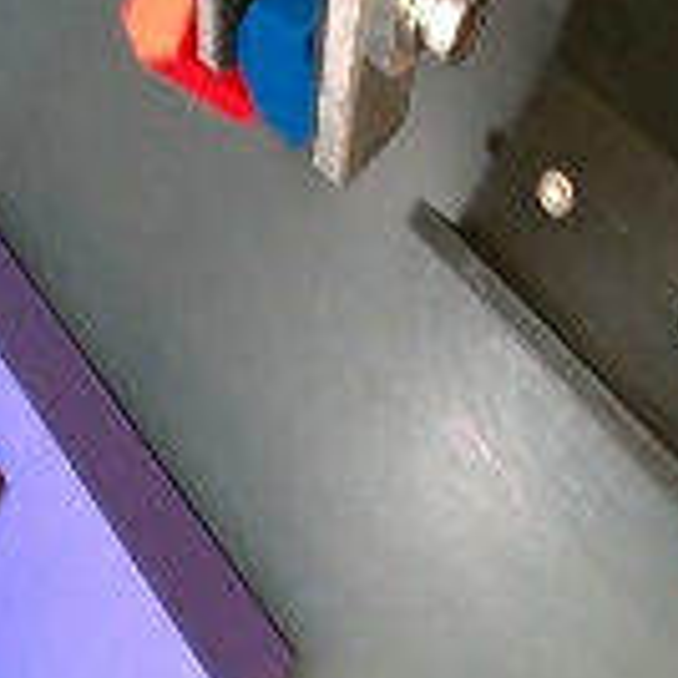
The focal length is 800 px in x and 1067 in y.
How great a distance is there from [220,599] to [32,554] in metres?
0.066

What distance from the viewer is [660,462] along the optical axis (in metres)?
0.207

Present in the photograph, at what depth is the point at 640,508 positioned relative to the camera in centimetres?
25.4

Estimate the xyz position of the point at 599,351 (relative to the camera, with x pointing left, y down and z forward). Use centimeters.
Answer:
(-7.9, 0.2, 25.4)

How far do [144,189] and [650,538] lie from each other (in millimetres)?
209

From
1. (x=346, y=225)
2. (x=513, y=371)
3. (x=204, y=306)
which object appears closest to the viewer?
(x=513, y=371)

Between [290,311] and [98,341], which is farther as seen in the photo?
[98,341]

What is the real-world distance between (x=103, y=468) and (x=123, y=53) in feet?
0.452

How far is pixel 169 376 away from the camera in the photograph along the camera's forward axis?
31.6cm

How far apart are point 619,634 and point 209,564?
135mm

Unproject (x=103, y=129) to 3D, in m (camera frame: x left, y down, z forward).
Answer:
(0.103, -0.069, 0.334)

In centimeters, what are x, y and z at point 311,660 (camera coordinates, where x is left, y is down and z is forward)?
(1.1, 8.5, 29.1)

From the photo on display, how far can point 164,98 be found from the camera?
32.2 cm

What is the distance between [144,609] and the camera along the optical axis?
0.255 meters

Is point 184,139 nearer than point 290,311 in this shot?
No

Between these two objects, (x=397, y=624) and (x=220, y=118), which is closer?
(x=397, y=624)

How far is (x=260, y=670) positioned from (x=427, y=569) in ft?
0.200

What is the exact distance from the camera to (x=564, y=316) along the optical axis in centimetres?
25.7

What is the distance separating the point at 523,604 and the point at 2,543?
0.179 metres

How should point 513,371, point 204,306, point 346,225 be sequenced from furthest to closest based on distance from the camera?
point 204,306, point 346,225, point 513,371

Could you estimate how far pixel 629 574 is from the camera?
25.5cm

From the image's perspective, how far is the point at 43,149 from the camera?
1.134 ft

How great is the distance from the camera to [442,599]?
0.901ft
